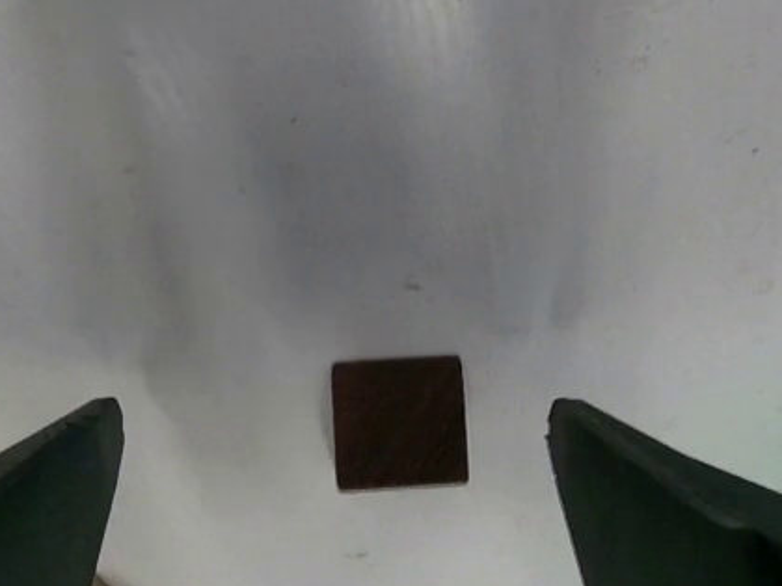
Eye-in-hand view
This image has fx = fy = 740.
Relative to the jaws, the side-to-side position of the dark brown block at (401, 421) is 13 mm right.
